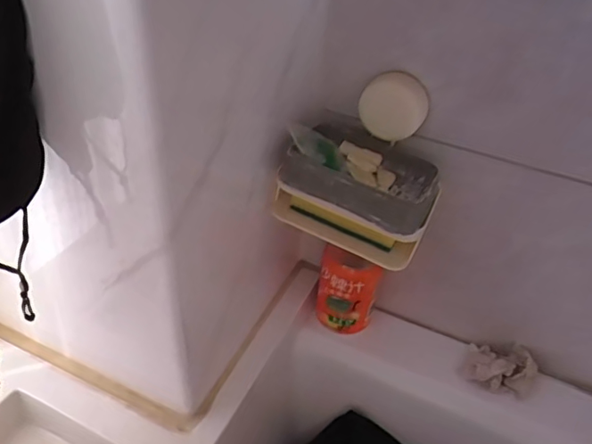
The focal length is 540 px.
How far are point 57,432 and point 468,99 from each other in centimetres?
46.8

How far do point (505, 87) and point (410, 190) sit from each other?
0.107 meters

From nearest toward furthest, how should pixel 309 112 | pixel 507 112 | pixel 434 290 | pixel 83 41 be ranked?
pixel 83 41 → pixel 507 112 → pixel 309 112 → pixel 434 290

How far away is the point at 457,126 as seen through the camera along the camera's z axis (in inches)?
18.22

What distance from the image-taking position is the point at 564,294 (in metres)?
0.513

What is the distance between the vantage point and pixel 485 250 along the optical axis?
52.8 centimetres

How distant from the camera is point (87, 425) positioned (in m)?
0.475

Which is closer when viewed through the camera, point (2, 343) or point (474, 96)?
point (474, 96)

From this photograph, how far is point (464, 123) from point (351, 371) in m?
0.280

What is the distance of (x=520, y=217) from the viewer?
0.484m

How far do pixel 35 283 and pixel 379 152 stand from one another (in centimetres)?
36.5

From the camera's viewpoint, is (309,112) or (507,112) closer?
(507,112)

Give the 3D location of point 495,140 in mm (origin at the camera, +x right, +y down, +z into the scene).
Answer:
(165, -68, 454)

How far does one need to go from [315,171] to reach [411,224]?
85 millimetres

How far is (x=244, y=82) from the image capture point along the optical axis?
44.9 cm

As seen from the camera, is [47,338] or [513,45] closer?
[513,45]

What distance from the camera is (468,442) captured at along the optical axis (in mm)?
551

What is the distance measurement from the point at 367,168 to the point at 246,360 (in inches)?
8.54

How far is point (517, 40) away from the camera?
39.1cm

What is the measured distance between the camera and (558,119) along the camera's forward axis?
16.62 inches

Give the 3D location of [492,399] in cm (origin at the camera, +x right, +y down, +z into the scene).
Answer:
(19.4, 17.6, 54.4)

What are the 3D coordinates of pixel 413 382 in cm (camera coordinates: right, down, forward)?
(12.1, 16.6, 56.4)

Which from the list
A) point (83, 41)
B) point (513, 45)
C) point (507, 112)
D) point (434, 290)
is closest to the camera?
point (83, 41)
